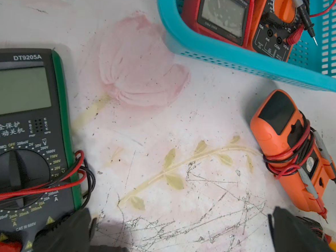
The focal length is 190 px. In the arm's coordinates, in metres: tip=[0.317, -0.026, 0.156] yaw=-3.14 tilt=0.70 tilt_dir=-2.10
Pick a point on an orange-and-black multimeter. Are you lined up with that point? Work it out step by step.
Orange-and-black multimeter: at (278, 5)
Where the gripper would land, going straight down: (135, 173)
Offset right in the picture: about 0.180 m
Offset up in the picture: about 0.207 m
Picture right, in the arm's axes = (cos(yaw), sin(yaw)) = (cos(-3.14), sin(-3.14)) = (-1.000, -0.002)
Picture up, in the arm's axes = (-sin(yaw), cos(yaw)) = (0.002, -1.000)
Move = offset right * picture right + offset up * picture up = 0.180 * (-1.000, -0.002) + 0.207 * (0.002, -1.000) = (-0.180, -0.207) m
Goal = tip + move = (0.317, -0.026) + (-0.180, -0.207) = (0.137, -0.233) m
Length of the move = sqrt((-0.180)^2 + (-0.207)^2) = 0.274 m
Lined up (within 0.02 m)? 0.274 >= 0.02, so no
